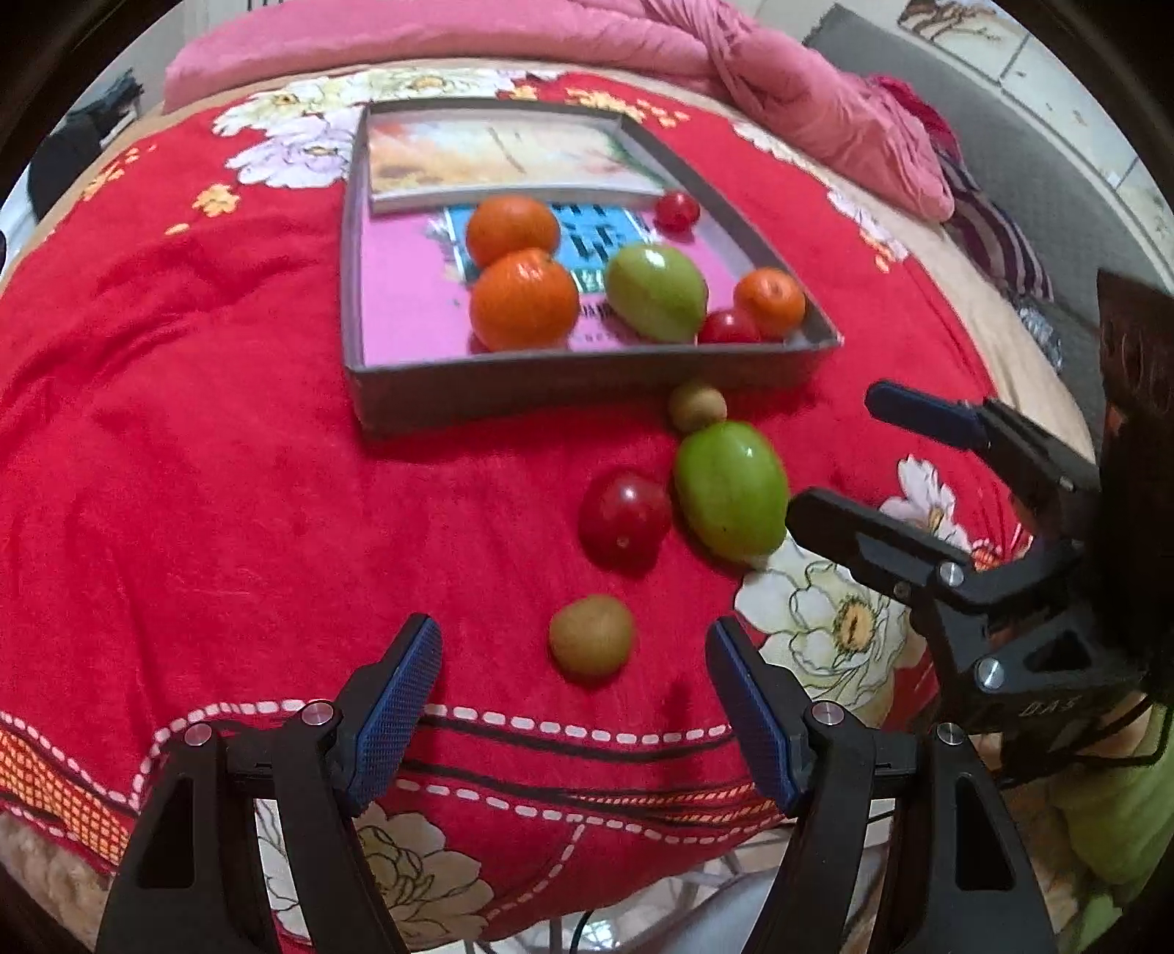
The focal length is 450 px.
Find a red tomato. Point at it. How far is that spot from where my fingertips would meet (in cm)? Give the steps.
Where the fingertips would meet: at (577, 620), depth ≈ 13.1 cm
Red tomato: at (625, 514), depth ≈ 14.6 cm
Forward = object depth - fingertip depth = 14.6 - 13.1 = 1.5 cm
Right of the fingertips ≈ 1.6 cm
Down from the fingertips ≈ -3.1 cm
Total distance = √(forward² + right² + down²) = √(1.5² + 1.6² + (-3.1)²) = 3.8 cm
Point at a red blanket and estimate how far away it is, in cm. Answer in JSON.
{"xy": [210, 544], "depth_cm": 11.4}
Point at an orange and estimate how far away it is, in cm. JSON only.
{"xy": [523, 303], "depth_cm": 14.4}
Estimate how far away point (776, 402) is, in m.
0.209
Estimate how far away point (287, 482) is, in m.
0.129
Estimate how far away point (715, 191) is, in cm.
24.3
